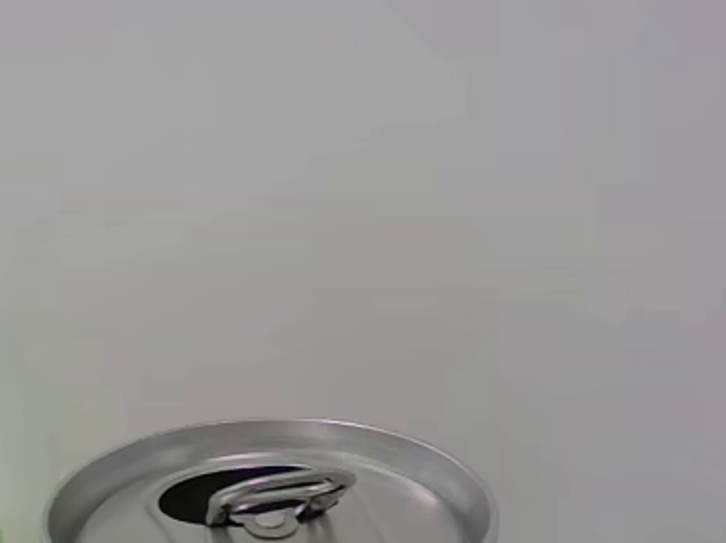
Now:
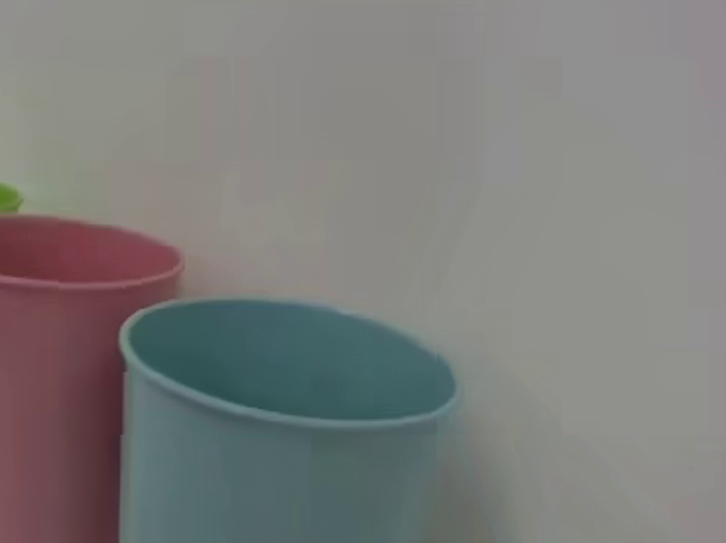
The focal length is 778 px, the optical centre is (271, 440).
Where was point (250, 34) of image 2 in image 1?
[238, 343]
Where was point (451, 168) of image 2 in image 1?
[545, 504]
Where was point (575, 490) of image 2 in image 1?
out of view
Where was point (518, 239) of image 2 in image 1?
out of view
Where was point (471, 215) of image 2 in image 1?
out of view
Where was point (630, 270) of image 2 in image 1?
out of view
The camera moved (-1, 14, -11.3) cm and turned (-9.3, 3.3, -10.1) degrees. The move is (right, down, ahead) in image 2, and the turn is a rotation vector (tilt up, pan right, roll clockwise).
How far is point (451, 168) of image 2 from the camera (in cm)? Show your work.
Match in image 1: (545, 504)
Lens distortion: small
With the camera's turn undone = (545, 504) rotated by (9.3, -3.3, 10.1) degrees = (490, 420)
Parallax in y = 420 - 168 = 252 px
Pixels from centre = 420 - 440 = -20 px
Depth = (focal length * move down - pixels from centre * move ahead) / parallax = (778 * 14 - (-20) * (-11.3)) / 252 = (10892 - 226) / 252 = 10666 / 252 = 42.3 cm
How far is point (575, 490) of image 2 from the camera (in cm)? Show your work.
Match in image 1: out of view, so can't triangulate
Depth: about 41.9 cm
